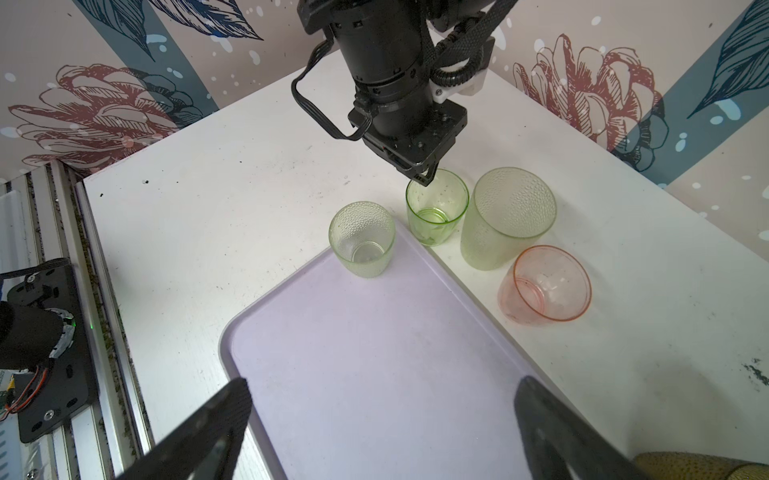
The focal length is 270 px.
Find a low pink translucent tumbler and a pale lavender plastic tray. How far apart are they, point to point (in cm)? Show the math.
Low pink translucent tumbler: at (546, 291), depth ≈ 32.9 cm
Pale lavender plastic tray: at (383, 372), depth ≈ 30.7 cm
Gap across the image ≈ 21.5 cm
Depth gap = 32.9 − 30.7 = 2.2 cm
Straight-line distance = √(gap across the image² + depth gap²) = √(21.5² + 2.2²) = 21.6 cm
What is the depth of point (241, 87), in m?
0.57
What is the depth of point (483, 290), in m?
0.35
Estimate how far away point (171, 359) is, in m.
0.32
